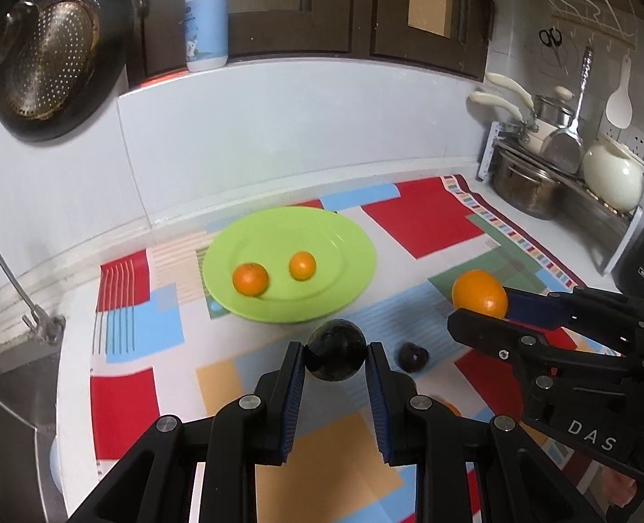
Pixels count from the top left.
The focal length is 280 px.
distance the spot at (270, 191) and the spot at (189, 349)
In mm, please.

268 mm

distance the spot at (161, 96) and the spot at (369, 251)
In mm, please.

342 mm

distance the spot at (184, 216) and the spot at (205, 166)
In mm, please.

82 mm

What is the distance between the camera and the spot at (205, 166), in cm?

36 cm

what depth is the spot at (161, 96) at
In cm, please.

27 cm

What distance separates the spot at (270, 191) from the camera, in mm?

428 mm

